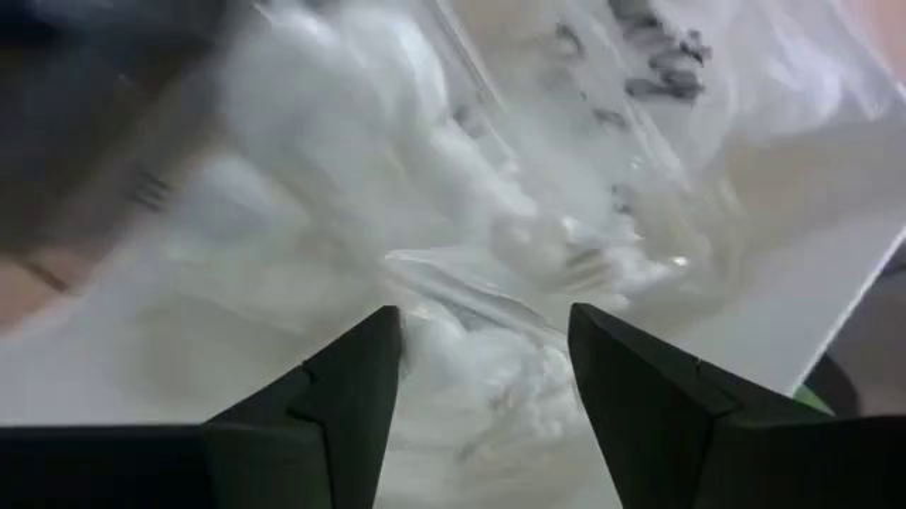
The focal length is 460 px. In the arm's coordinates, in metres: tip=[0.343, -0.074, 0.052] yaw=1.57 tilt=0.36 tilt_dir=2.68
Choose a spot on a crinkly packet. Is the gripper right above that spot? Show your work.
Crinkly packet: pixel (487, 289)
Going straight down, the gripper lands at: (475, 314)
Error right in the image ≈ 0.003 m
Error up in the image ≈ 0.007 m
Image right, in the arm's axes = (cos(yaw), sin(yaw)) = (cos(1.57), sin(1.57)) = (0.001, 1.000)
Image up, in the arm's axes = (-sin(yaw), cos(yaw)) = (-1.000, 0.001)
Move = error right · image right + error up · image up = 0.003 · (0.001, 1.000) + 0.007 · (-1.000, 0.001) = (-0.007, 0.003) m
New position = tip + move = (0.343, -0.074) + (-0.007, 0.003) = (0.336, -0.071) m
Distance to move = √((-0.007)² + 0.003²) = 0.008 m
Lined up (within 0.02 m)? 0.008 < 0.02, so yes
